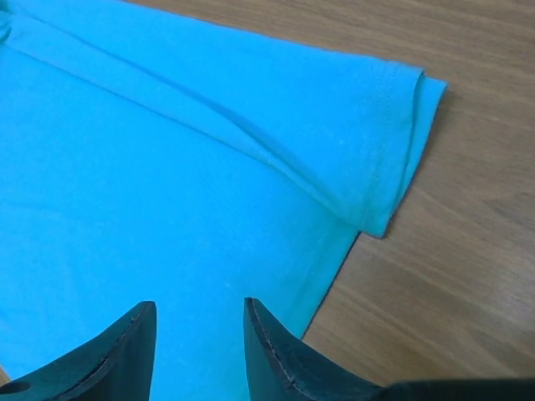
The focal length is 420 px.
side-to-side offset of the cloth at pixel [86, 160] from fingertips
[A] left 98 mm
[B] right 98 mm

[A]

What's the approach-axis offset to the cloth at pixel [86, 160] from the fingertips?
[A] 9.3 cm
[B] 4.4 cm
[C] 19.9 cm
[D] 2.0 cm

[C]

